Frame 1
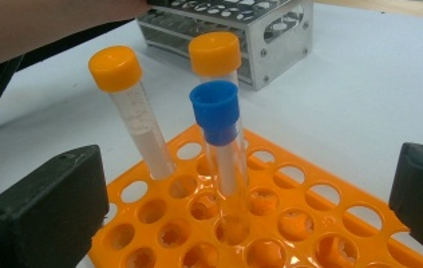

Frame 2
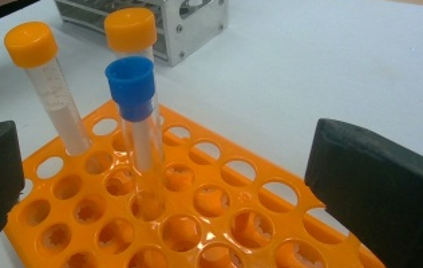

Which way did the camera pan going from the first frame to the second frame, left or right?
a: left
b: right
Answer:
b
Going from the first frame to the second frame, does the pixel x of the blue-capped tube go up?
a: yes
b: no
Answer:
b
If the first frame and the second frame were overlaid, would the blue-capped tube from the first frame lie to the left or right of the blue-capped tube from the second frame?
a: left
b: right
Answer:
b
